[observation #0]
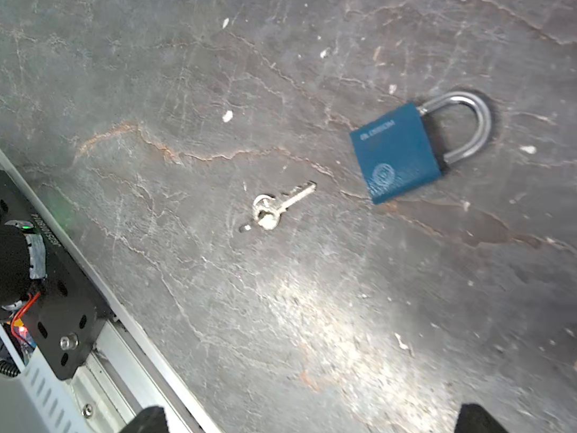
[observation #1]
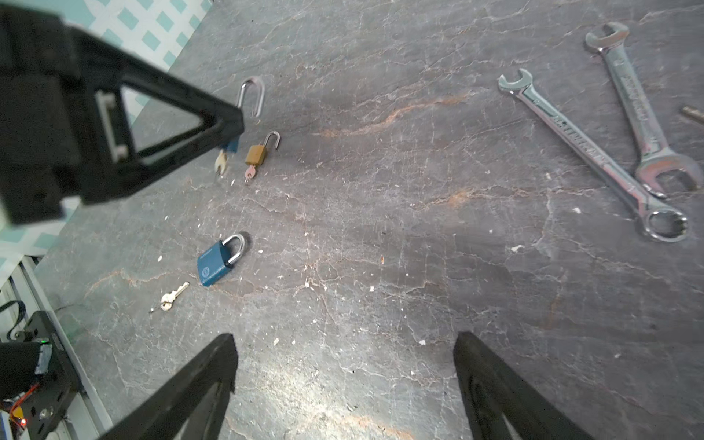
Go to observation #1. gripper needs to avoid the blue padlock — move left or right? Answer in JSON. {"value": "right"}
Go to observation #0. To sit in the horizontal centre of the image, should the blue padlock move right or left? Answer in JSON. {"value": "left"}
